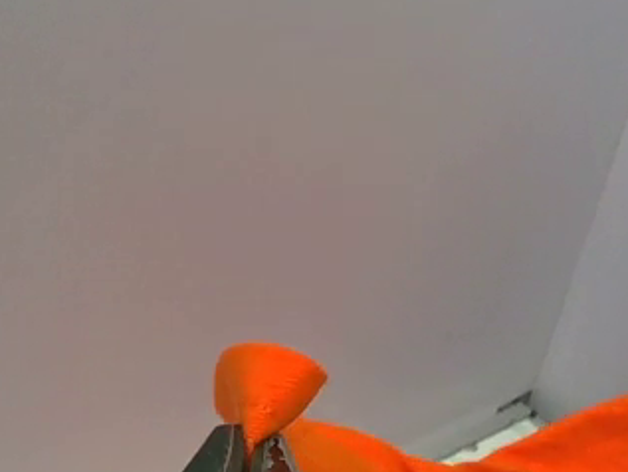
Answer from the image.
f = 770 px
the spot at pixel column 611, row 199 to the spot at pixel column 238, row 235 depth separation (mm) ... 280
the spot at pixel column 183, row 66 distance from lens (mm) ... 476
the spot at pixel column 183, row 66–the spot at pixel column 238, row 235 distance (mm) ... 134
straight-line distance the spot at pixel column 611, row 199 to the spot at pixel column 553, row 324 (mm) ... 168
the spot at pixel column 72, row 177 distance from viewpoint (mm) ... 461
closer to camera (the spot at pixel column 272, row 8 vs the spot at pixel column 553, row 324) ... spot at pixel column 272, row 8
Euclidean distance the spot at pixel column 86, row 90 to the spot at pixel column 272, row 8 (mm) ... 129
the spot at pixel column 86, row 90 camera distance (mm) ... 445
